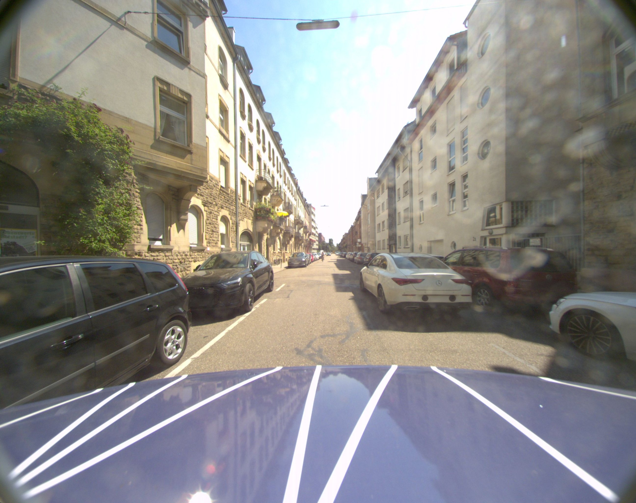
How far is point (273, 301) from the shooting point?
7.47 meters

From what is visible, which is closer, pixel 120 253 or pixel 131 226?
pixel 120 253

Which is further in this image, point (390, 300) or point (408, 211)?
point (408, 211)

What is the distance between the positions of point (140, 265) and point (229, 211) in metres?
7.83

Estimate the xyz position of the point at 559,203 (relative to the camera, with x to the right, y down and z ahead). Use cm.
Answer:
(1112, -235, 1036)

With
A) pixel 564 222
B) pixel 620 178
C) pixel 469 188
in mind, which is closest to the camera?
pixel 620 178

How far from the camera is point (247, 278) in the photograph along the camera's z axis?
235 inches

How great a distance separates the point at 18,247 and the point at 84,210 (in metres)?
1.59

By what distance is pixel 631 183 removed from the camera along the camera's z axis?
6.20 metres

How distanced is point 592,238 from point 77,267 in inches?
618

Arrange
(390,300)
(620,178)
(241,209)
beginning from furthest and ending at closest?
(241,209) > (620,178) > (390,300)

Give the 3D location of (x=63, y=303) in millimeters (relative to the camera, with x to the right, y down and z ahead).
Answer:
(-2293, 445, 2004)

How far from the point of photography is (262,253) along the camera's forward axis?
884 inches

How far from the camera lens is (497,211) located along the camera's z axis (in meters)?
12.9

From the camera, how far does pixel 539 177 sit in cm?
1039

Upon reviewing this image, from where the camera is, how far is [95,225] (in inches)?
238

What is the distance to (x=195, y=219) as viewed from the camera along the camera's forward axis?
11.4 metres

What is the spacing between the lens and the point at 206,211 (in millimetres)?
12099

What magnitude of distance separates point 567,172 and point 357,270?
40.8 ft

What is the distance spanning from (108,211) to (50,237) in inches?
56.3

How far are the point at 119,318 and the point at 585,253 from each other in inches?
474

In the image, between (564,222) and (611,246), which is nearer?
(611,246)

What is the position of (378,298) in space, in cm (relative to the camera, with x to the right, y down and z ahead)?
(148, 112, 558)
